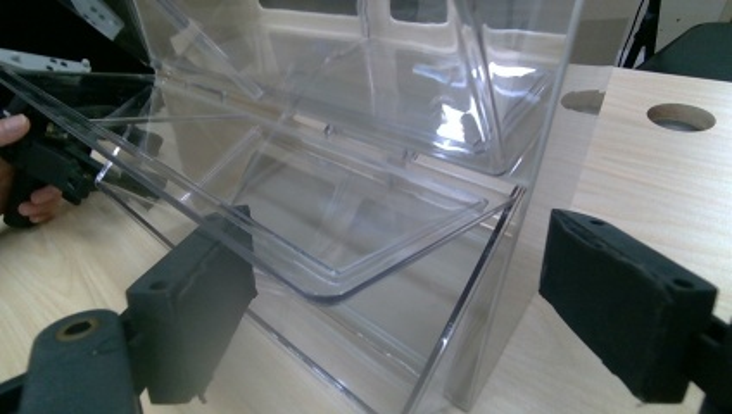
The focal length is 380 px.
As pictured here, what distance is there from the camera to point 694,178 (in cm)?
28.8

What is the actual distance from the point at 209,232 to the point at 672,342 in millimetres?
94

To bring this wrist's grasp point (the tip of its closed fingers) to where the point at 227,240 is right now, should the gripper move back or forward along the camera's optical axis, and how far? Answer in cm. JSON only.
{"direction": "back", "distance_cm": 2.9}

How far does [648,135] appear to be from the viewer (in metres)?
0.333

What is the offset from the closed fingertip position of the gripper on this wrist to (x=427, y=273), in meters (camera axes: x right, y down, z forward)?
(0.035, 0.037, 0.149)

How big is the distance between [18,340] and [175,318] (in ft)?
1.006

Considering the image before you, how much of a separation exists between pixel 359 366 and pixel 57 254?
0.299 metres

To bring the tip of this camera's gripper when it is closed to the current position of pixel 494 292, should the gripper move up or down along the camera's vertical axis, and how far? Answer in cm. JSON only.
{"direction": "down", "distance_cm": 2.5}

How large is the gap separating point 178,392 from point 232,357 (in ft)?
0.598

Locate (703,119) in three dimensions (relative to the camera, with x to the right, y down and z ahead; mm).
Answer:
(321, -83, 352)

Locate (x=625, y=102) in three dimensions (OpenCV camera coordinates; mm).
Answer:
(264, -107, 376)

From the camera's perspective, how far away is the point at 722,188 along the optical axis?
0.276m

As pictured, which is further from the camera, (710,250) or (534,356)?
(710,250)

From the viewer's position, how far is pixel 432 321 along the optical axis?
23.4 cm

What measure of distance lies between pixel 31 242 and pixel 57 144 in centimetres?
10.3

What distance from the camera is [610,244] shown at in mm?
79

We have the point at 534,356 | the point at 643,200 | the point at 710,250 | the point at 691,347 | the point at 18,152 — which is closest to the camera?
the point at 691,347

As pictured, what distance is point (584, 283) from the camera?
0.084 m

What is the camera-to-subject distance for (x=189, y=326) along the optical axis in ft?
0.225

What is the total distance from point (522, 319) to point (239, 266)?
19.3 centimetres

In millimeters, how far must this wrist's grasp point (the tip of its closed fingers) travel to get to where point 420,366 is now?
134

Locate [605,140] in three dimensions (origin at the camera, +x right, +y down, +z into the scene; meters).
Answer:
(0.218, -0.061, 0.337)

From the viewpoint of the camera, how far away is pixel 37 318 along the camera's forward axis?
0.923 feet

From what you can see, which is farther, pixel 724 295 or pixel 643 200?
pixel 643 200

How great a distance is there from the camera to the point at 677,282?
0.066m

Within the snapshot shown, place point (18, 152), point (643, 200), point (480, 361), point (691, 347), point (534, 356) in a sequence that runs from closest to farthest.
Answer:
point (691, 347) < point (480, 361) < point (534, 356) < point (643, 200) < point (18, 152)

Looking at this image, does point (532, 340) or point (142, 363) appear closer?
point (142, 363)
